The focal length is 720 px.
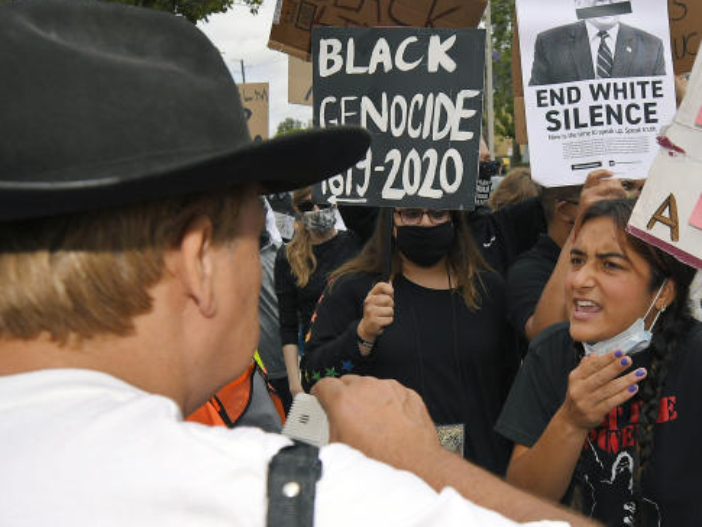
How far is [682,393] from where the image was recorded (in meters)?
1.96

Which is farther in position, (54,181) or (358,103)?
(358,103)

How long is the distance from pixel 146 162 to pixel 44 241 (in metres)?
0.16

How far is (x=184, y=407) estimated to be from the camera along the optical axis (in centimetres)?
101

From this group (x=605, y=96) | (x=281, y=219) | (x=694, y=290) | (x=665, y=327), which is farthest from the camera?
(x=281, y=219)

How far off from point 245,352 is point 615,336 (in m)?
1.47

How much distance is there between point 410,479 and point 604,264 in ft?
5.30

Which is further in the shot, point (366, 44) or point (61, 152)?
point (366, 44)

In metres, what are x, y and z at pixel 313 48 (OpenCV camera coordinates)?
(-0.15, -0.91, 3.16)

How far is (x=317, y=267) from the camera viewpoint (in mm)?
4741

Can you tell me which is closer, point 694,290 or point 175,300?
point 175,300

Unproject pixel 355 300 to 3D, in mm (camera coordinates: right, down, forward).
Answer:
(28, 175, 3376)

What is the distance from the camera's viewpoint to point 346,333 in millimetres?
3213

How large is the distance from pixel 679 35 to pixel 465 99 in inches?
93.5

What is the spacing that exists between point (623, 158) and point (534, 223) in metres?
1.32

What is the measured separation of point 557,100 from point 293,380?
2.46 metres

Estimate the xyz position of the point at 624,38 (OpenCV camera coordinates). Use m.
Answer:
(1.34, -1.10, 3.45)

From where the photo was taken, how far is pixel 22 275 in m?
0.93

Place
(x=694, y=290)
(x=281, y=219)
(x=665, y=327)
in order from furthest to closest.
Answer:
(x=281, y=219)
(x=694, y=290)
(x=665, y=327)

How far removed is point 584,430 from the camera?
1.86m

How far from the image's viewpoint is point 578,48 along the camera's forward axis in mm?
3479

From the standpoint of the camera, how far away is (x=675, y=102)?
347cm

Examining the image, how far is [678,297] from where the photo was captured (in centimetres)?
216
